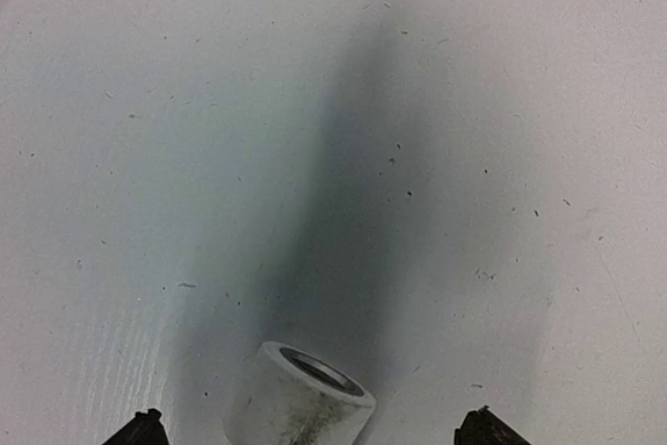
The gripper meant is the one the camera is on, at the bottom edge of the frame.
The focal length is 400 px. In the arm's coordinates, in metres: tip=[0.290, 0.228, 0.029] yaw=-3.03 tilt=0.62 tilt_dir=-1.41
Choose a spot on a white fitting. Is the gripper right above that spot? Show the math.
White fitting: at (295, 417)
Going straight down, the gripper lands at: (320, 434)
Gap right in the picture ~ -0.007 m
Gap up in the picture ~ 0.005 m
Picture right, in the arm's axes = (cos(yaw), sin(yaw)) = (cos(-3.03), sin(-3.03)) = (-0.994, -0.111)
Picture up, in the arm's axes = (-sin(yaw), cos(yaw)) = (0.111, -0.994)
Move = gap right * picture right + gap up * picture up = -0.007 * (-0.994, -0.111) + 0.005 * (0.111, -0.994) = (0.008, -0.004) m
Target = tip + move = (0.290, 0.228) + (0.008, -0.004) = (0.298, 0.224) m
Distance to move = sqrt(0.008**2 + (-0.004)**2) = 0.009 m
Lined up (within 0.02 m)? 0.009 < 0.02, so yes
